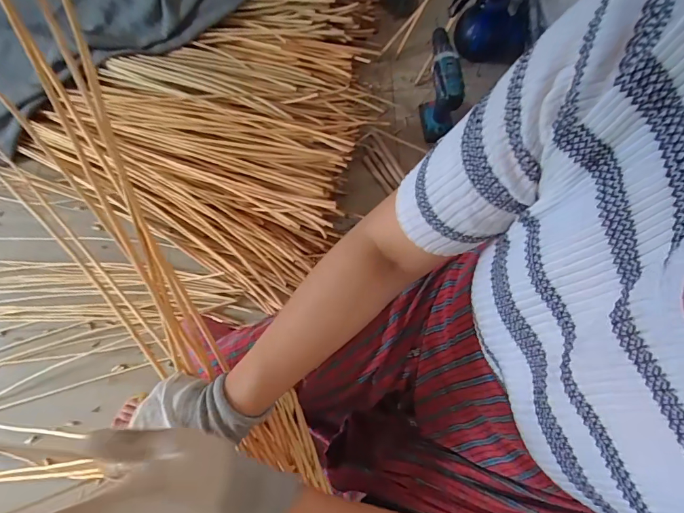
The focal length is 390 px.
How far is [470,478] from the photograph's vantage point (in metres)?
0.481

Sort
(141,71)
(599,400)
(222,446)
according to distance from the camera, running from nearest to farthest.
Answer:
(599,400) → (222,446) → (141,71)

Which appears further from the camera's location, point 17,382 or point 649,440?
point 17,382

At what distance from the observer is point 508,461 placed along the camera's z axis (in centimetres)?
44.8

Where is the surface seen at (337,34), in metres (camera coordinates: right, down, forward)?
(-0.011, -0.572, 1.010)

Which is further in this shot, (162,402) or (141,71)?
(141,71)

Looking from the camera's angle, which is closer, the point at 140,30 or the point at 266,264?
the point at 266,264

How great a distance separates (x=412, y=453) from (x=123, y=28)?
123.6 centimetres

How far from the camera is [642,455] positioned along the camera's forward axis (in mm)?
217

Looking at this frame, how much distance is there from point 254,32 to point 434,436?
3.379 ft

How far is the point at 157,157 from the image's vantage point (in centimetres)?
95.5

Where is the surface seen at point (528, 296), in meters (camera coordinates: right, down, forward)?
(0.132, 0.028, 0.276)

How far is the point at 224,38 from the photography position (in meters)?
1.032

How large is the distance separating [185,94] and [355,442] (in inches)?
36.17

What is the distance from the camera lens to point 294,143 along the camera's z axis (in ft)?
3.060

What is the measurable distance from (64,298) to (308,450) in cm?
80.1

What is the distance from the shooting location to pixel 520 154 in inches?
9.37

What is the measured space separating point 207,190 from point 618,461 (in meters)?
0.911

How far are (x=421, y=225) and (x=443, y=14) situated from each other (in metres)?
0.951

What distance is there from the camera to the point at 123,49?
99.4 centimetres

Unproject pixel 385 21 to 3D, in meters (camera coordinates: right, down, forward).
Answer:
(0.116, -0.633, 1.054)

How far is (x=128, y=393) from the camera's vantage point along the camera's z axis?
0.928 meters

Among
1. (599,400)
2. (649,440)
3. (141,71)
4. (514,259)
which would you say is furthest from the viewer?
(141,71)
